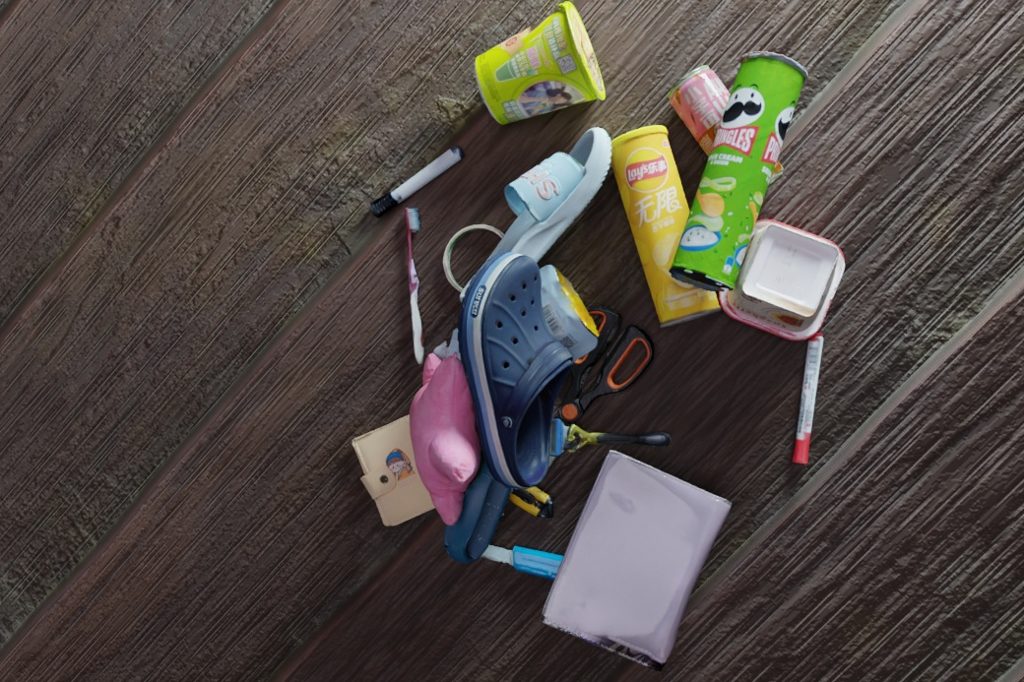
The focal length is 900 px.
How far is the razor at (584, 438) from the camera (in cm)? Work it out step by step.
Edges: (552, 428), (669, 443)
True span across the view ≈ 13.4 cm
Span in the image = sqrt((669 - 552)^2 + (443 - 428)^2) = 118 px
Distance from the camera = focal length * true span / span in the image = 900 * 13.4 / 118 = 102.2 cm
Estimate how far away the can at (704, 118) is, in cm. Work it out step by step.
Edges: (692, 69), (772, 181)
True span across the view ≈ 15.1 cm
Span in the image = sqrt((772 - 692)^2 + (181 - 69)^2) = 138 px
Distance from the camera = focal length * true span / span in the image = 900 * 15.1 / 138 = 98.5 cm
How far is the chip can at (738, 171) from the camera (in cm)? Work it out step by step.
Edges: (777, 54), (700, 287)
True span across the view ≈ 25.2 cm
Span in the image = sqrt((777 - 700)^2 + (287 - 54)^2) = 245 px
Distance from the camera = focal length * true span / span in the image = 900 * 25.2 / 245 = 92.6 cm
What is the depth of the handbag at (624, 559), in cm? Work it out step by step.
Edges: (669, 474), (597, 645)
True span across the view ≈ 20.1 cm
Span in the image = sqrt((669 - 597)^2 + (645 - 474)^2) = 186 px
Distance from the camera = focal length * true span / span in the image = 900 * 20.1 / 186 = 97.3 cm
